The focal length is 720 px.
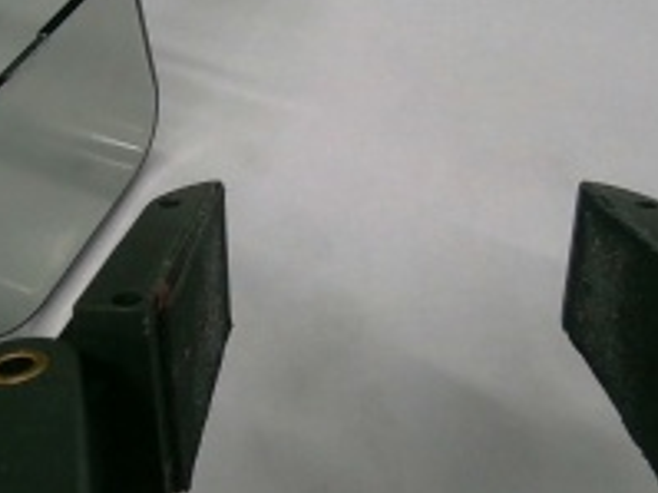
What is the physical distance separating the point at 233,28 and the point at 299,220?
0.062 meters

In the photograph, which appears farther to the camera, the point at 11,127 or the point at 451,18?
the point at 451,18

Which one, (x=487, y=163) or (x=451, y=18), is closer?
(x=487, y=163)

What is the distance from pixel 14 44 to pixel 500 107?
0.380ft

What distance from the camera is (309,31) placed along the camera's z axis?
0.175m

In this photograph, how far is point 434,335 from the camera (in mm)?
126

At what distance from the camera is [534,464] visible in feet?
0.371

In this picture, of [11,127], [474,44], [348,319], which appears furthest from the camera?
[474,44]

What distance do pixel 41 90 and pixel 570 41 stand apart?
124mm

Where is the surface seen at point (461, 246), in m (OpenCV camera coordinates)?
(0.025, 0.000, 0.137)

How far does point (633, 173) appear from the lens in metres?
0.148

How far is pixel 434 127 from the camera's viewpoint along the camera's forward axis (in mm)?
156

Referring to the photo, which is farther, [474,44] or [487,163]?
[474,44]

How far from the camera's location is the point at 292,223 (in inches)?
5.54

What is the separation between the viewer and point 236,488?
0.365 feet

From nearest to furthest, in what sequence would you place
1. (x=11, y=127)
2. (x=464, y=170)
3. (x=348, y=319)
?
(x=11, y=127) → (x=348, y=319) → (x=464, y=170)

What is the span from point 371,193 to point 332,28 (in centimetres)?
5.4

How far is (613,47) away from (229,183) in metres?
0.099

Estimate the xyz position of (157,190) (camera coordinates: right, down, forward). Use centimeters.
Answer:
(-3.5, -1.1, 14.5)

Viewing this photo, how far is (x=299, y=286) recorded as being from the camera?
0.434ft

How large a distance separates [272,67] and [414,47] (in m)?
0.035

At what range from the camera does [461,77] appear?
0.165 m

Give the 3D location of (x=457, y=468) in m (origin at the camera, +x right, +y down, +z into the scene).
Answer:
(0.020, 0.034, 0.113)
